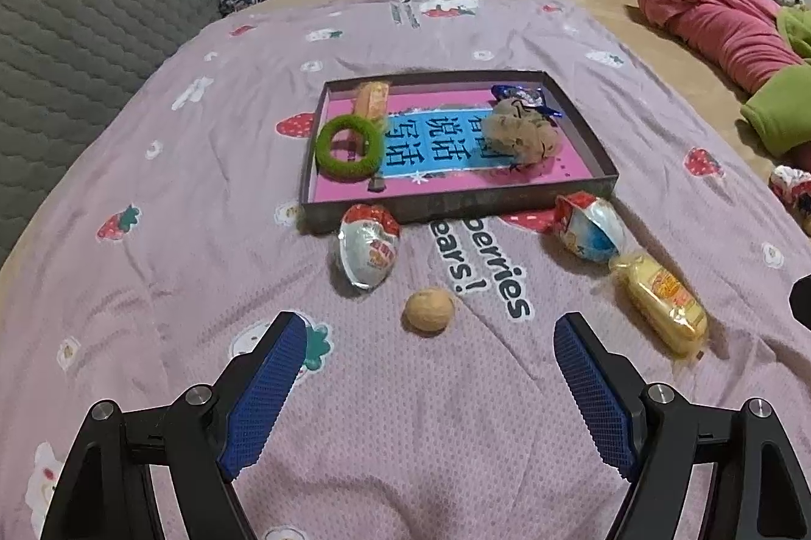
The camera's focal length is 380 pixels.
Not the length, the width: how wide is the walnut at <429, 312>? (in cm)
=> 3.5 cm
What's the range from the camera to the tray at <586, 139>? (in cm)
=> 40.3 cm
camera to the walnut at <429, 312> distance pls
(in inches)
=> 9.9 in
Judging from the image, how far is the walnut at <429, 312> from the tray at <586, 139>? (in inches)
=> 11.1 in
